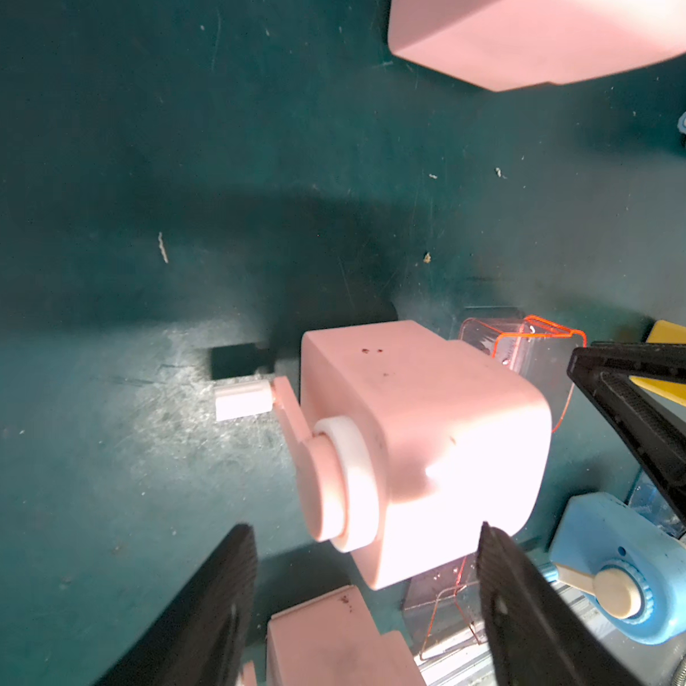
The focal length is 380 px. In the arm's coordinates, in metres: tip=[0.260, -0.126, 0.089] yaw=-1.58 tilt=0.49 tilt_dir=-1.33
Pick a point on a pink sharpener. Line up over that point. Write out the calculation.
Pink sharpener: pixel (418, 450)
Where the gripper would land: (357, 532)
Gap right in the picture ≈ 0.017 m
Gap up in the picture ≈ 0.020 m
Picture right, in the arm's axes = (cos(yaw), sin(yaw)) = (cos(-1.58), sin(-1.58)) = (-0.009, -1.000)
Picture up, in the arm's axes = (-sin(yaw), cos(yaw)) = (1.000, -0.009)
Move = gap right × picture right + gap up × picture up = 0.017 × (-0.009, -1.000) + 0.020 × (1.000, -0.009) = (0.020, -0.017) m
Target = tip + move = (0.260, -0.126) + (0.020, -0.017) = (0.280, -0.143) m
Length of the move = √(0.020² + (-0.017)²) = 0.026 m
Lined up before moving (within 0.02 m)? 0.026 ≥ 0.02, so no
